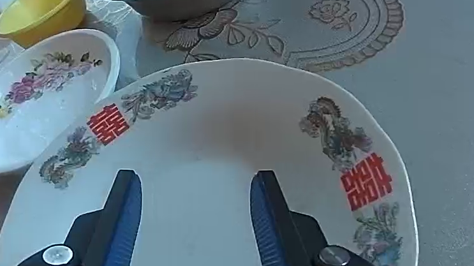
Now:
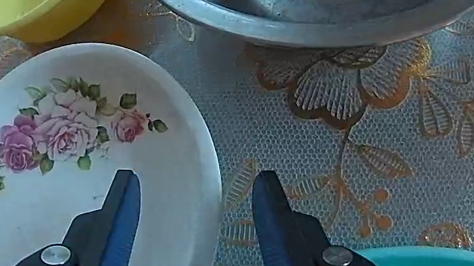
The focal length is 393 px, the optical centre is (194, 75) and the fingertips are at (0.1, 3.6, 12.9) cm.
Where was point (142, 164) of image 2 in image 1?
[89, 80]
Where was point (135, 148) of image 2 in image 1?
[86, 75]
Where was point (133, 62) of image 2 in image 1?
[88, 34]
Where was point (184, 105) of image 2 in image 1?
[110, 45]
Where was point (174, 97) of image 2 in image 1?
[107, 43]
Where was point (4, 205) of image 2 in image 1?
[10, 122]
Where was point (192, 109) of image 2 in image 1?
[114, 46]
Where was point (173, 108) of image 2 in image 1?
[106, 48]
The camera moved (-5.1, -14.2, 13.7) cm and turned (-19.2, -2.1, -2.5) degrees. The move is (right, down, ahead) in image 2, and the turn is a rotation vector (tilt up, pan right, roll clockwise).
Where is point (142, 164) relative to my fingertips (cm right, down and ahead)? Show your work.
Match in image 1: (89, 80)
Lens distortion: small
Corrected for the turn = (89, 80) rotated by (19.2, 2.1, 2.5) degrees = (102, -60)
Parallax in y = -60 - 164 = -224 px
Pixels from centre = -60 - 75 = -135 px
Depth = (focal length · move down - pixels from centre · move ahead) / parallax = (393 · (-14.2) - (-135) · 13.7) / (-224) = (-5580.6 - (-1849.5)) / (-224) = -3731.1 / (-224) = 16.7 cm
Right of the camera = (x - centre x) · depth / focal length = (142 - 194) · 16.7 / 393 = -2.2 cm
Down from the camera = (y - centre y) · depth / focal length = (164 - 75) · 16.7 / 393 = 3.8 cm
Offset = (right, down, depth) - fingertips = (-2.2, 3.8, 16.7) - (0.1, 3.6, 12.9) = (-2.3, 0.2, 3.8) cm
If I closed now, would that point be between the fingertips? no
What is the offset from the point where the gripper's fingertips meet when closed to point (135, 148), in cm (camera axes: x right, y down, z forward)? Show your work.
Match in image 1: (86, 75)
Lens distortion: small
Corrected for the turn = (86, 75) rotated by (19.2, 2.1, 2.5) degrees = (99, -66)
Parallax in y = -66 - 148 = -214 px
Pixels from centre = -66 - 75 = -141 px
Depth = (focal length · move down - pixels from centre · move ahead) / parallax = (393 · (-14.2) - (-141) · 13.7) / (-214) = (-5580.6 - (-1931.7)) / (-214) = -3648.9 / (-214) = 17.1 cm
Right of the camera = (x - centre x) · depth / focal length = (135 - 194) · 17.1 / 393 = -2.6 cm
Down from the camera = (y - centre y) · depth / focal length = (148 - 75) · 17.1 / 393 = 3.2 cm
Offset = (right, down, depth) - fingertips = (-2.6, 3.2, 17.1) - (0.1, 3.6, 12.9) = (-2.7, -0.4, 4.2) cm
If I closed now, would that point be between the fingertips? no
